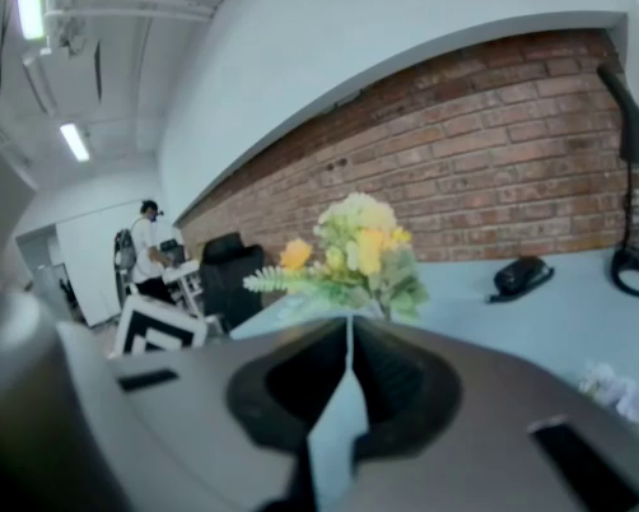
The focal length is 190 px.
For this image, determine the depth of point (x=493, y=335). 27.0 cm.
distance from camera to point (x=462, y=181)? 45.3 cm.
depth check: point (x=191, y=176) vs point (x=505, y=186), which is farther Point (x=191, y=176).
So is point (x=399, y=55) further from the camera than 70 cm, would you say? No.
